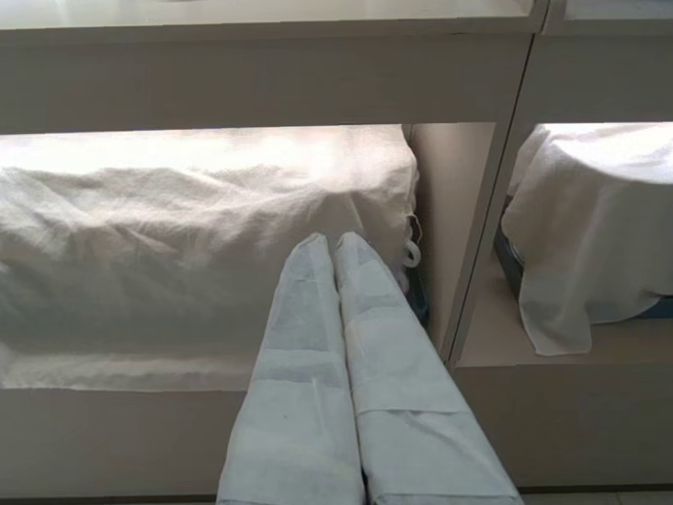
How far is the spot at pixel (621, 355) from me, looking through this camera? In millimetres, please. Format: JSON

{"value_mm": 919}

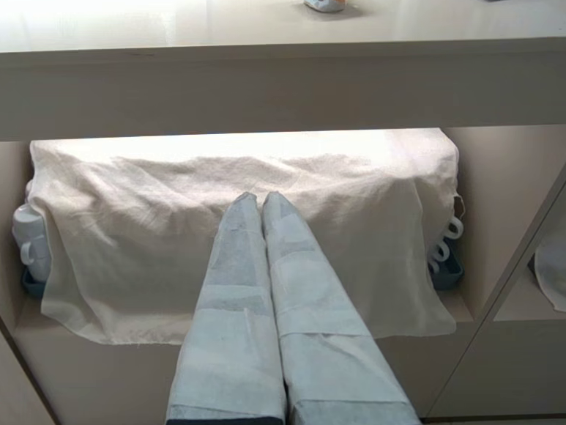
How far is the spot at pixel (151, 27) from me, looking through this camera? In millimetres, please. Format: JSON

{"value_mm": 506}

